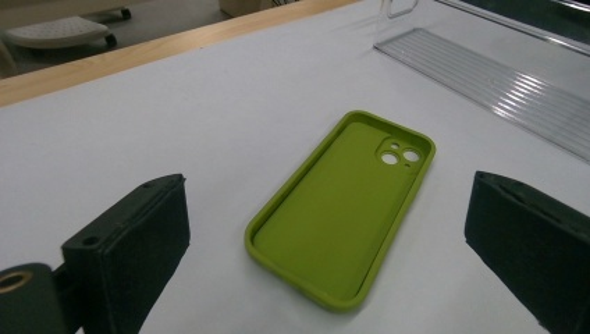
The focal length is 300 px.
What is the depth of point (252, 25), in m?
0.437
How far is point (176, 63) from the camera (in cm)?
32.2
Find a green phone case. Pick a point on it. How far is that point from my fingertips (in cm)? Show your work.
Where the fingertips would meet: at (321, 187), depth ≈ 11.4 cm
Green phone case: at (344, 205), depth ≈ 20.5 cm
Forward = object depth - fingertip depth = 20.5 - 11.4 = 9.1 cm
Right of the fingertips ≈ 2.4 cm
Down from the fingertips ≈ 1.8 cm
Straight-line distance = sqrt(forward^2 + right^2 + down^2) = sqrt(9.1^2 + 2.4^2 + 1.8^2) = 9.6 cm
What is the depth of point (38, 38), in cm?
137.4
